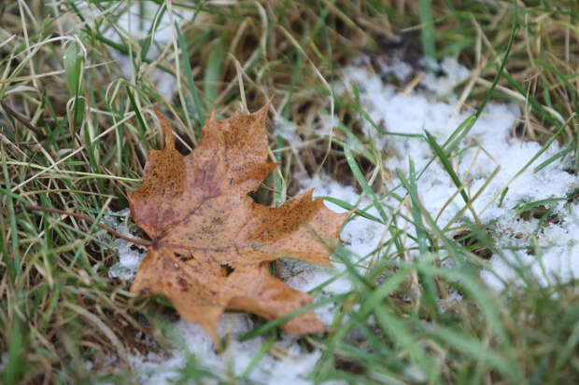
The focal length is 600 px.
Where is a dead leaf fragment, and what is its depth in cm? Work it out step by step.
Position in the image: (225, 227)
Edges: (158, 114), (287, 332)
Size in the image = √((287 - 158)² + (332 - 114)²) = 253 px
Physical size ≈ 10.5 cm
Depth = focal length · physical size / size in the image = 600 · 10.5 / 253 = 24.9 cm
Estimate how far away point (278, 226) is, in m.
0.251
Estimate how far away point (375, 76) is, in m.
0.350
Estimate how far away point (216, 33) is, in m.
0.362
